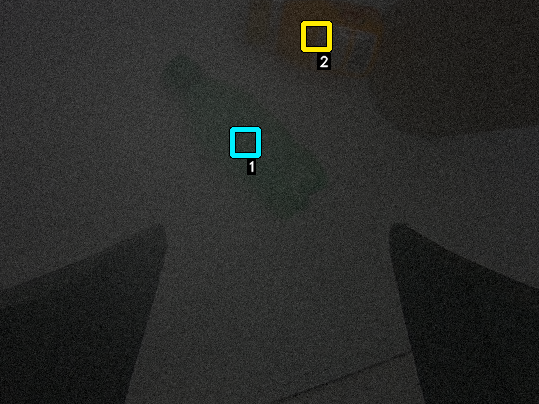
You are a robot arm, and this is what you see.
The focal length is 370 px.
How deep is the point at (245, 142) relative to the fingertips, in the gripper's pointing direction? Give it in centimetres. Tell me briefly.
Still 14.5 centimetres.
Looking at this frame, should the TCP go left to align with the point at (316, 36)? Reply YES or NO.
NO
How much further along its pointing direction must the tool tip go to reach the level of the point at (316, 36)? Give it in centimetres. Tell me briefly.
22.4 centimetres along the approach axis.
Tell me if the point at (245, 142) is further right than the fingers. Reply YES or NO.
NO
